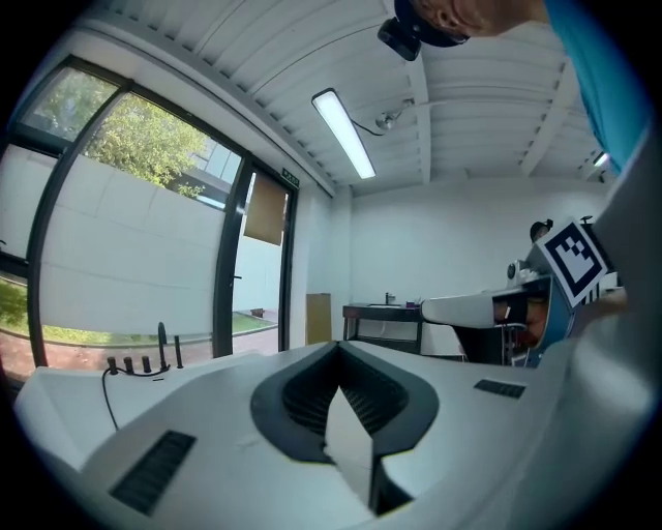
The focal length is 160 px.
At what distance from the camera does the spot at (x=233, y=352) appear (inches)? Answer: Somewhere near 54.2 inches.
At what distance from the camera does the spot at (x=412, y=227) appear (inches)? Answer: Somewhere near 89.5 inches.
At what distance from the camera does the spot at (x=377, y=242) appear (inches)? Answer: Somewhere near 99.0 inches.
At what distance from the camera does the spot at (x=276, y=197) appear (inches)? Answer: Somewhere near 82.2 inches.
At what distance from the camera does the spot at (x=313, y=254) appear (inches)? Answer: Somewhere near 88.8 inches.
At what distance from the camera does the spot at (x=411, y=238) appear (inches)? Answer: Somewhere near 88.8 inches.
